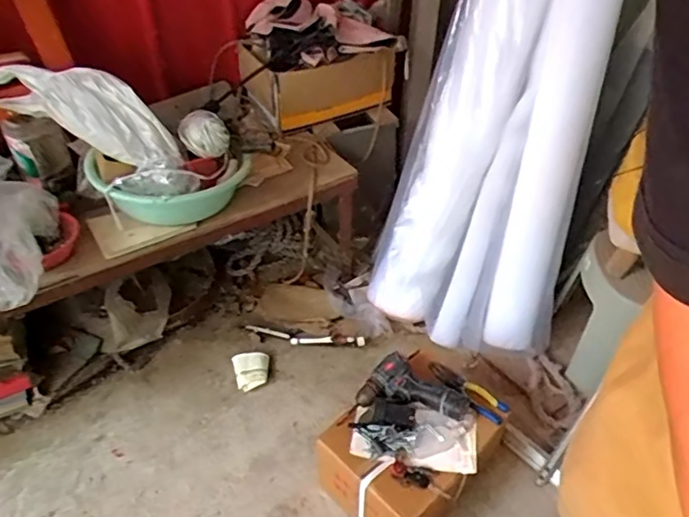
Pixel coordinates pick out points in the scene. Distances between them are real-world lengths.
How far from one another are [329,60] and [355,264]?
0.585 m

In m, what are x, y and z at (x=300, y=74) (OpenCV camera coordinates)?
(-0.122, -0.513, 1.593)

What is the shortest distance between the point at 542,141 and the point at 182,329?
107.3 cm

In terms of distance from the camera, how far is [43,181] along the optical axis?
1372 mm

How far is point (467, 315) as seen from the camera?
4.862 ft

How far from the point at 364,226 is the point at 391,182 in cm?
17.0

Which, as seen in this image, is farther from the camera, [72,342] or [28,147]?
[72,342]

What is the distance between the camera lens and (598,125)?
52.66 inches

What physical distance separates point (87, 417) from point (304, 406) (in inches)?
21.50

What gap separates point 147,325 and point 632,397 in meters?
1.293

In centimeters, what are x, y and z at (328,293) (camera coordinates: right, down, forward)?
(-4.7, 10.2, 167.4)

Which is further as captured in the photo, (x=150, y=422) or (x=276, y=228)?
(x=276, y=228)

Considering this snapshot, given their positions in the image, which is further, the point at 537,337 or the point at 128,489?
the point at 537,337

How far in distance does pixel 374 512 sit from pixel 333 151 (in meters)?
0.960

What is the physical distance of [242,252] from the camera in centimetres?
176.9

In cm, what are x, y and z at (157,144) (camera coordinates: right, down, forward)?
(-40.5, -24.8, 123.7)

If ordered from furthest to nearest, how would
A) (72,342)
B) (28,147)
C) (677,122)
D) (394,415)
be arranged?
(72,342)
(28,147)
(394,415)
(677,122)

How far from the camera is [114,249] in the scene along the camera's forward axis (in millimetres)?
1261

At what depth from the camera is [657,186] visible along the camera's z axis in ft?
0.823

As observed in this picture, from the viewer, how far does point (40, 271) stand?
1.174 m

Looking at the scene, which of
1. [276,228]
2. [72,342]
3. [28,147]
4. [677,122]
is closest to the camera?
[677,122]

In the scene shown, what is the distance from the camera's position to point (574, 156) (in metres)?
1.391

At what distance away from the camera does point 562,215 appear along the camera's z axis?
143.7 cm
